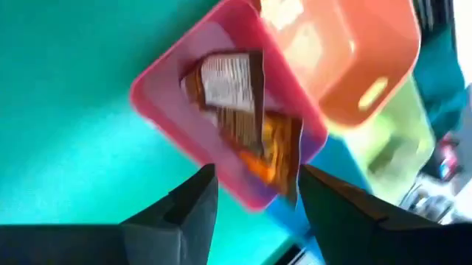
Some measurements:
The gripper's remaining advance to be level with the brown packet at pixel column 223, row 83 is 10 centimeters.
Horizontally, the brown packet at pixel column 223, row 83 is offset from the gripper to the left.
Seen from the hand camera, aiming at the brown packet at pixel column 223, row 83 calls for a shift up.
